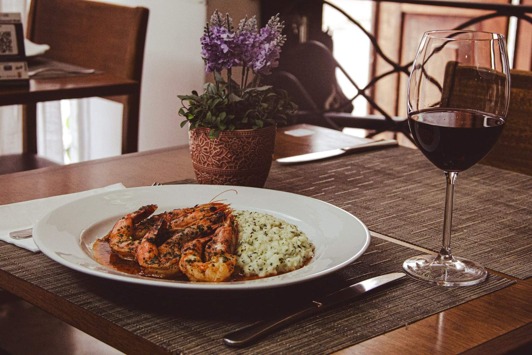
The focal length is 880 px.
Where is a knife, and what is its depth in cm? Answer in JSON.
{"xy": [306, 312], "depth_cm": 69.0}
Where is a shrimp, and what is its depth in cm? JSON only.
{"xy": [172, 245], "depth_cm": 74.8}
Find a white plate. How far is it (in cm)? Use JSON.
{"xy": [110, 206], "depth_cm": 86.2}
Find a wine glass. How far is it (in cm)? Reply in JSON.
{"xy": [456, 124], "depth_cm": 74.8}
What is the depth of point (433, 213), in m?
0.944
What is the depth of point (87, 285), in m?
0.734
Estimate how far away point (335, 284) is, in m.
0.748
